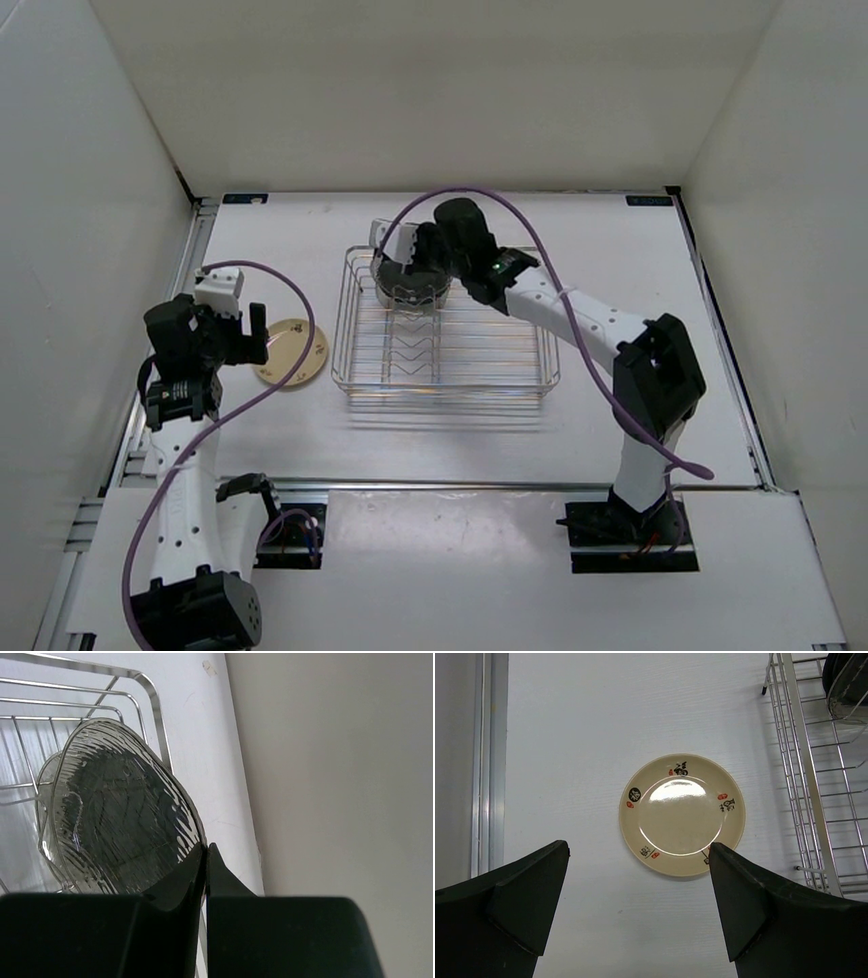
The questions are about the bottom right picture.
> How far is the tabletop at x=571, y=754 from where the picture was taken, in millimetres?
Approx. 368 millimetres.
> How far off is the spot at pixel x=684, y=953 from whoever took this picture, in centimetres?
Approx. 30.7 centimetres.
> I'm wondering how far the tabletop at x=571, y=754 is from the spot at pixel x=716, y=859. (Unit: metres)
Approx. 0.295 metres.
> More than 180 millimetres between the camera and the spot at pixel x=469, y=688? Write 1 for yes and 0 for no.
1
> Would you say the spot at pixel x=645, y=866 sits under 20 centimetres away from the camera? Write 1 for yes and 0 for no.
0
